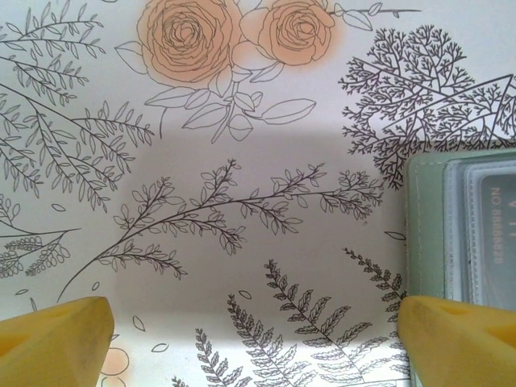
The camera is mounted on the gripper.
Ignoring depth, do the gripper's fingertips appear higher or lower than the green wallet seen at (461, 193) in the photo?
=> lower
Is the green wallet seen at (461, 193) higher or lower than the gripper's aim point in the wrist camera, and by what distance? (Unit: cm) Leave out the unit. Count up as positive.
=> +2.7
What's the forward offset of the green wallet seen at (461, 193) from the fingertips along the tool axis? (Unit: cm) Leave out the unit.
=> 2.5
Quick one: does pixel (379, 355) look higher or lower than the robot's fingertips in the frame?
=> lower
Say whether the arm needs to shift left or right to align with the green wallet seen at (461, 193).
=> right
